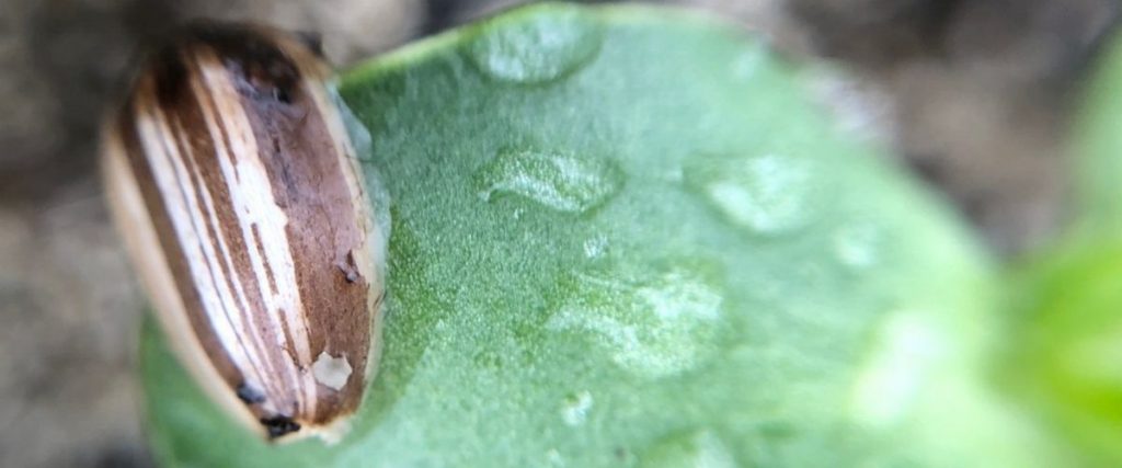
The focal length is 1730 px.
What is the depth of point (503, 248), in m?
0.043
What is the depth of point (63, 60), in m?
0.056
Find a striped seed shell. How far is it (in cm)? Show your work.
Pixel: (250, 226)
Edges: (196, 24), (311, 431)
Apparent size = sqrt((311 - 196)**2 + (431 - 24)**2) = 423 px
Actual size ~ 1.1 cm
Depth = focal length * actual size / apparent size = 1730 * 1.1 / 423 = 4.5 cm
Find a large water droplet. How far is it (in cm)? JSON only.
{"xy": [644, 318], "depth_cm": 4.5}
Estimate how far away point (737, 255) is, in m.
0.048
